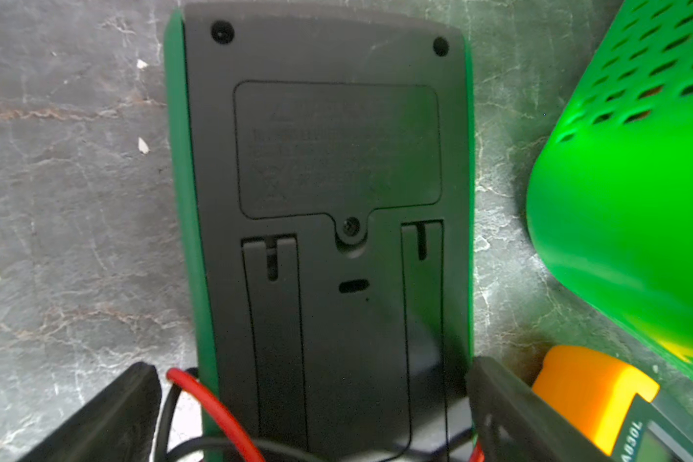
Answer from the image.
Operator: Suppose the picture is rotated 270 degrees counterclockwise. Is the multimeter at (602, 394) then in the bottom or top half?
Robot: bottom
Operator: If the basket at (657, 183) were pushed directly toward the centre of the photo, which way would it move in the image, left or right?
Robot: left
